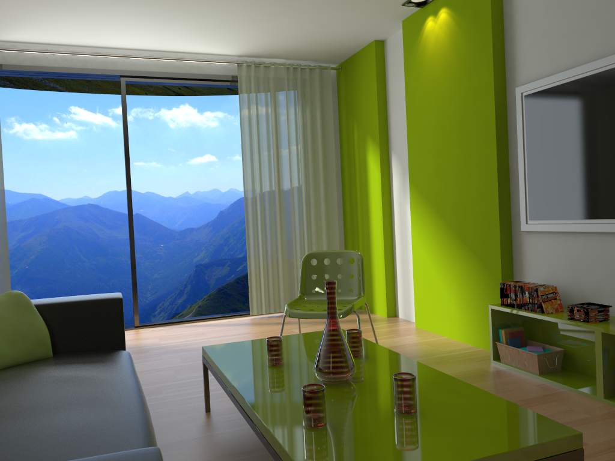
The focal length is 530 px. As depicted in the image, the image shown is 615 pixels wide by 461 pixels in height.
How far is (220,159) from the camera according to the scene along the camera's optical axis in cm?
1142

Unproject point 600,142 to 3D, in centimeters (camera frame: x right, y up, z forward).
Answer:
(159, 48, 289)

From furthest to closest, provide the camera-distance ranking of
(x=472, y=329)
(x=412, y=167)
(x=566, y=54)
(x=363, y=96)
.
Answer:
(x=363, y=96) → (x=412, y=167) → (x=472, y=329) → (x=566, y=54)

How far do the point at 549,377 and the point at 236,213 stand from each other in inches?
354

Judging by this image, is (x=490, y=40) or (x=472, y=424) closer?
(x=472, y=424)

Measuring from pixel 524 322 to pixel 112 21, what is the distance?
3.82 m

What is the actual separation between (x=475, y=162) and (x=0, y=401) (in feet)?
10.3

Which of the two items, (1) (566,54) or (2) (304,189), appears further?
(2) (304,189)

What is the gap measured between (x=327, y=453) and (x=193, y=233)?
10.2 metres

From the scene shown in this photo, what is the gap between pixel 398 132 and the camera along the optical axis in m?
4.90

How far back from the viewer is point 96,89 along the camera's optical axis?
10.7 metres

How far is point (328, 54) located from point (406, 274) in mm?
2348

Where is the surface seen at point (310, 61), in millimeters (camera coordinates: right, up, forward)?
(28, 1782, 5615)

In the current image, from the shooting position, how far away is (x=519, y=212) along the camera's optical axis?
3.53 meters

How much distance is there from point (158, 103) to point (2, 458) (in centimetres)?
1047

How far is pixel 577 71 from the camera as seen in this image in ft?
9.86

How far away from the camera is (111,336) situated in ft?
9.37

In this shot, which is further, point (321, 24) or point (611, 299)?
point (321, 24)

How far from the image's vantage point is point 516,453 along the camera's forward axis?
4.75 feet

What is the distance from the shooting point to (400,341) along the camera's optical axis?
4123 mm

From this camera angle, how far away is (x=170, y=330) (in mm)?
4992

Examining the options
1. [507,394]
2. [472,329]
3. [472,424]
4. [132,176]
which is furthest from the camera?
[132,176]

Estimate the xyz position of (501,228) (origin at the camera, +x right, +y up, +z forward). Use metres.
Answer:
(1.30, 0.01, 3.57)
